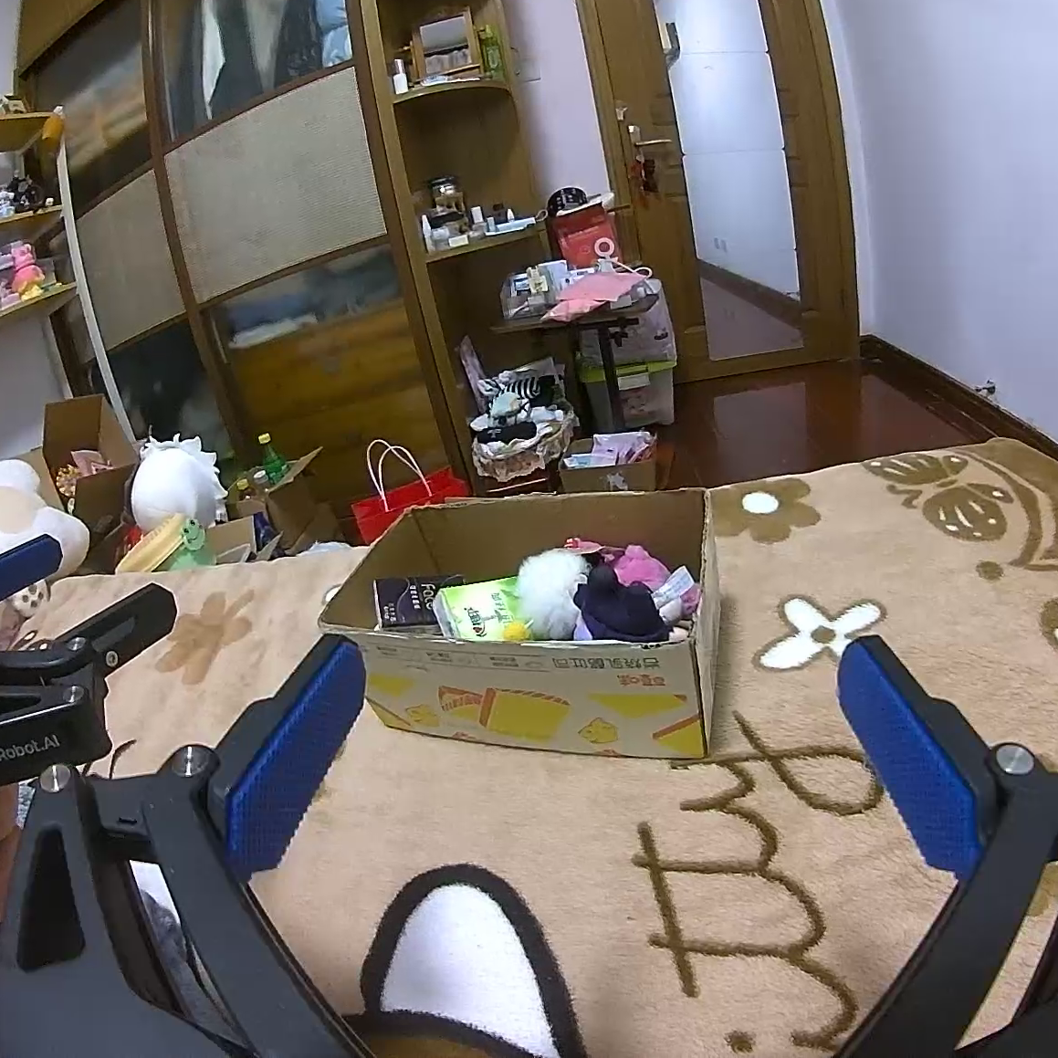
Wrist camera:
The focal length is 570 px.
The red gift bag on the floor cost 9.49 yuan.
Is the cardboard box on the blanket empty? No, it has soft toys and packs in it.
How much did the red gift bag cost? The red gift bag cost 9.49 yuan.
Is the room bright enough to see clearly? Yes, the room is lit well enough to make out most things.
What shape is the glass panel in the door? A tall rectangle.
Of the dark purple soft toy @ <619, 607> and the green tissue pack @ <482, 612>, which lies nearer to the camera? the dark purple soft toy
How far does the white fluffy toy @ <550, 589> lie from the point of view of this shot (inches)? around 12.6 in
